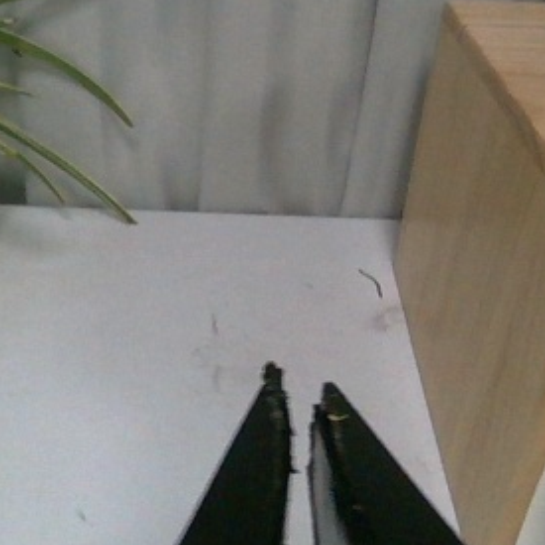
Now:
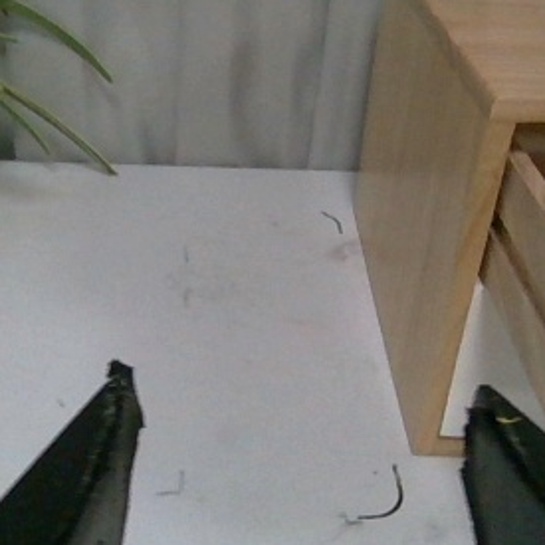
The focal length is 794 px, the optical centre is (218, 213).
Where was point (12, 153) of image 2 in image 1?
[24, 198]
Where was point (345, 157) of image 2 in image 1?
[384, 203]
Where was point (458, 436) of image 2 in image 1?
out of view
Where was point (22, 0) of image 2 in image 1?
[36, 41]
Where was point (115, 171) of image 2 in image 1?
[135, 219]
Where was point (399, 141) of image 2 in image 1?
[458, 220]
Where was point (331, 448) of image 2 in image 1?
out of view
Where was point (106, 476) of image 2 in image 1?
on the gripper
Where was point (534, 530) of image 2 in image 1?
on the gripper
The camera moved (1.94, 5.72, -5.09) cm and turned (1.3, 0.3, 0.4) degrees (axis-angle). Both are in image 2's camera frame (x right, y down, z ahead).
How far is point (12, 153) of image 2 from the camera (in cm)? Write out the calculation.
In image 1: (24, 198)
Lens distortion: small
With the camera's turn undone = (24, 198) rotated by (-1.3, -0.3, -0.4) degrees = (20, 217)
Disparity in y = 217 − 153 = 64 px
Pixels from centre = 217 − 213 = 4 px
Depth = (focal length × move down − pixels from centre × move ahead) ÷ disparity = (794 × 5.72 − 4 × (-5.09)) ÷ 64 = (4541.68 − (-20.36)) ÷ 64 = 4562.04 ÷ 64 = 71.3 cm
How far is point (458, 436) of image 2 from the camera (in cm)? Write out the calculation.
In image 1: out of view, so can't triangulate
Estimated depth ≈ 42.1 cm
